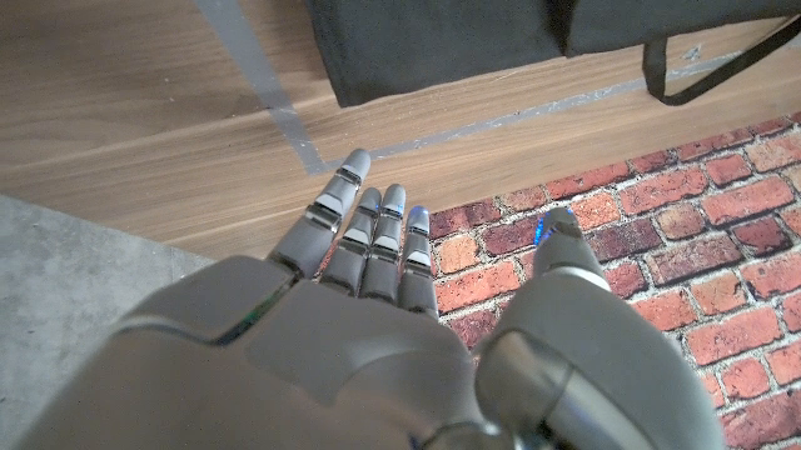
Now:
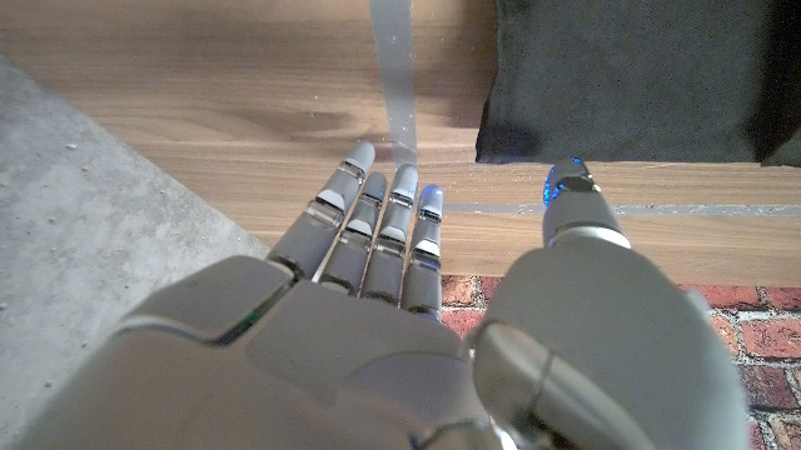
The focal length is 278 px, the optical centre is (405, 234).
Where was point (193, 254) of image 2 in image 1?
[102, 280]
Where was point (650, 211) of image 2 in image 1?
[519, 118]
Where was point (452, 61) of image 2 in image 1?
[286, 16]
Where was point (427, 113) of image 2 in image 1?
[287, 71]
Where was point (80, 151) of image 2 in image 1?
out of view
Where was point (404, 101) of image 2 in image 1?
[260, 65]
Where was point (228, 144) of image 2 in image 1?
[92, 152]
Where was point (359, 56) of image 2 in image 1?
[192, 28]
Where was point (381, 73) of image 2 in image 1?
[222, 41]
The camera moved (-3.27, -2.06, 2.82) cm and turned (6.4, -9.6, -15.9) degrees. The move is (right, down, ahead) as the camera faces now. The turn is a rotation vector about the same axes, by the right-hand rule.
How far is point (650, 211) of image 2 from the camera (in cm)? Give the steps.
Same point in image 1: (519, 118)
Lens distortion: small, but non-square pixels can throw off triangulation
Depth by eye ≈ 27.1 cm
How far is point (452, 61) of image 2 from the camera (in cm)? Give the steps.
Same point in image 1: (286, 16)
Lens distortion: small, but non-square pixels can throw off triangulation
Depth by eye ≈ 14.4 cm
